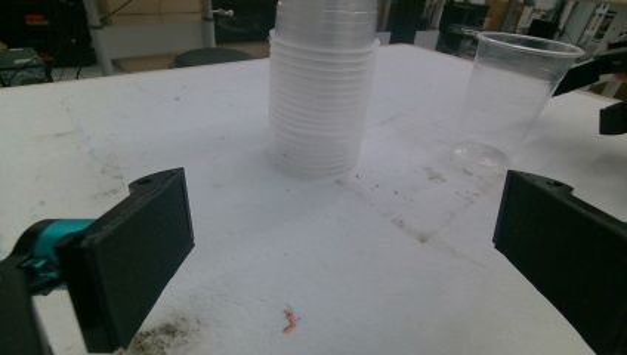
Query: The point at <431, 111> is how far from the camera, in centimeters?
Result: approx. 36.3 centimeters
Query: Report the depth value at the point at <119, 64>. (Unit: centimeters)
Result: approx. 164.8 centimeters
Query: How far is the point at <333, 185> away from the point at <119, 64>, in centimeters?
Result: approx. 184.9 centimeters
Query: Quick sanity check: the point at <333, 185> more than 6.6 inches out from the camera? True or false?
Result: true
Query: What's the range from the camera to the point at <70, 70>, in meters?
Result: approx. 1.994 meters
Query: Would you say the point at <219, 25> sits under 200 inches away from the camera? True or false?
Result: true
